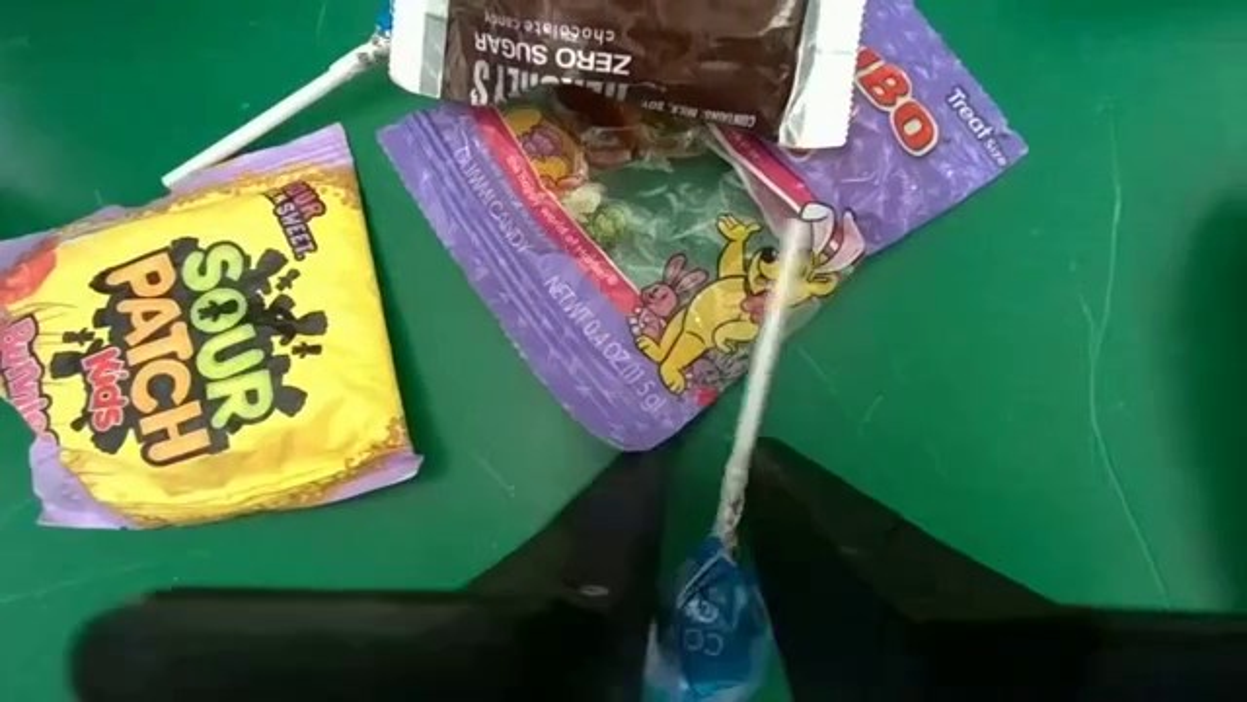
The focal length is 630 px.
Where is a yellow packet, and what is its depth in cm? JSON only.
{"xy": [201, 389], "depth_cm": 10.4}
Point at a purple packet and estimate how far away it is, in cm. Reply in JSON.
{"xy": [604, 225], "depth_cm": 11.1}
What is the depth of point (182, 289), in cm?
10.9
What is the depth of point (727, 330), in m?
0.11
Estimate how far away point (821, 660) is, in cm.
7.3
